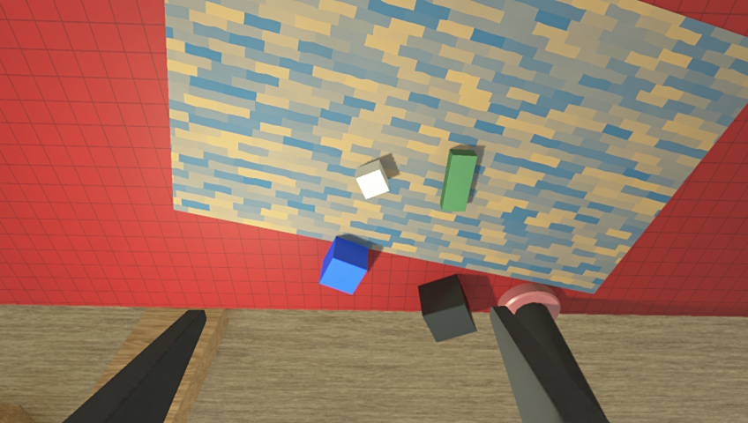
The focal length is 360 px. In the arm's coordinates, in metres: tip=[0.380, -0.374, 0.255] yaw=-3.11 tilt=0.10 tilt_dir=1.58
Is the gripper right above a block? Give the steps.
Block: at (372, 179)
Going straight down, the gripper lands at: (363, 100)
Gap right in the image: about 0.009 m
Gap up in the image: about -0.082 m
Image right, in the arm's axes = (cos(yaw), sin(yaw)) = (cos(-3.11), sin(-3.11)) = (-1.000, -0.032)
Image up, in the arm's axes = (-sin(yaw), cos(yaw)) = (0.032, -1.000)
Move = gap right * image right + gap up * image up = 0.009 * (-1.000, -0.032) + (-0.082) * (0.032, -1.000) = (-0.012, 0.082) m
Target = tip + move = (0.380, -0.374) + (-0.012, 0.082) = (0.368, -0.292) m
Distance to move = sqrt((-0.012)^2 + 0.082^2) = 0.083 m
Lined up (within 0.02 m)? 0.083 >= 0.02, so no
